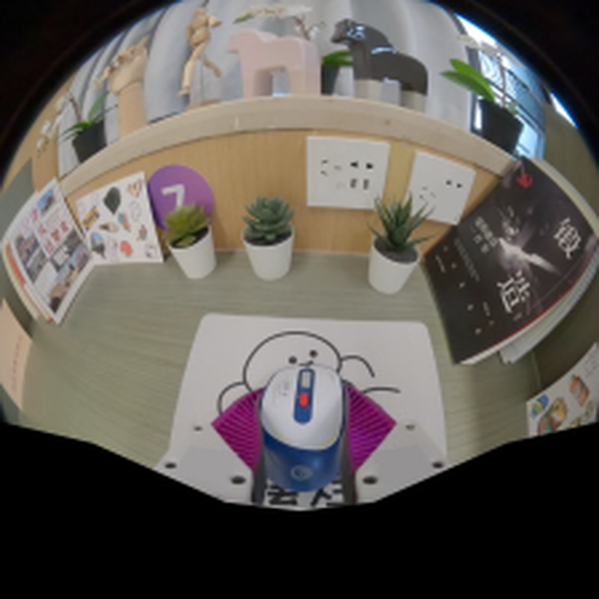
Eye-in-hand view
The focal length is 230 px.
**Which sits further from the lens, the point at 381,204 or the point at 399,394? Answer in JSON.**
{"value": "point at 381,204"}

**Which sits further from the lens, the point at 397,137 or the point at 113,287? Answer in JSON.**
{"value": "point at 113,287"}

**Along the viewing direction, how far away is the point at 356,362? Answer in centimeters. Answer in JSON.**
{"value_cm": 21.9}

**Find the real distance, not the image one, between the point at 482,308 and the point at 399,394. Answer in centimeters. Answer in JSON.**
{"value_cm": 13.0}

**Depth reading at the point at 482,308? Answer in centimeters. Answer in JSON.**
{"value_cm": 19.5}

